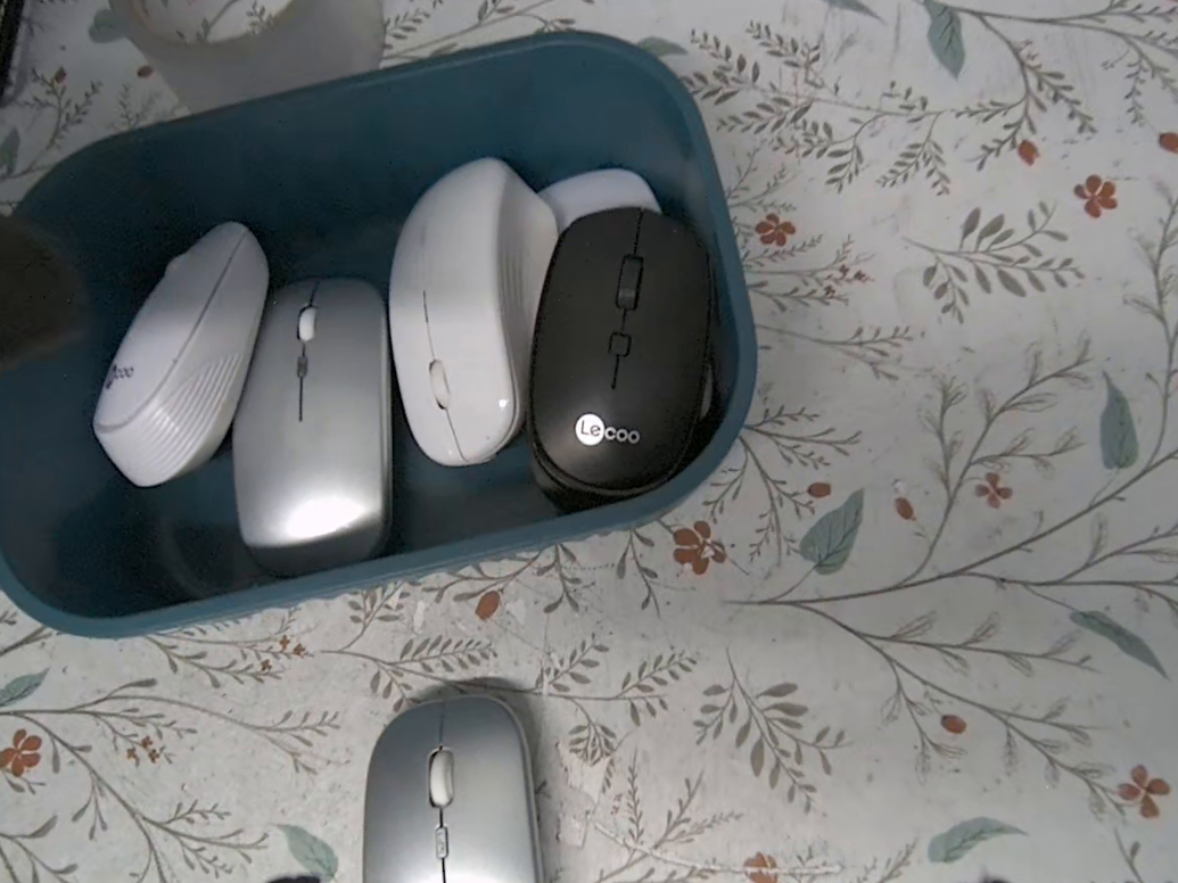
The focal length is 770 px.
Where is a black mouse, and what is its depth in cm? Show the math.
Location: (622, 324)
Edge pixels: (531, 355), (708, 360)
Span in pixels = √((708 - 531)² + (360 - 355)²) = 177 px
Physical span ≈ 5.7 cm
Distance = focal length × physical span / span in pixels = 770 × 5.7 / 177 = 24.8 cm
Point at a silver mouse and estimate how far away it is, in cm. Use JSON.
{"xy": [454, 856], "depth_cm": 23.9}
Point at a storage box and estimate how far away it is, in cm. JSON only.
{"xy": [318, 164], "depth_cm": 28.8}
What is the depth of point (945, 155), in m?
0.315
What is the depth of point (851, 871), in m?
0.253
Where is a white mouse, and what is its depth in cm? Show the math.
Location: (477, 239)
Edge pixels: (436, 460), (491, 158)
Span in pixels = √((491 - 436)² + (460 - 158)²) = 307 px
Physical span ≈ 10.4 cm
Distance = focal length × physical span / span in pixels = 770 × 10.4 / 307 = 26.1 cm
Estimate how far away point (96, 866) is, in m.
0.269
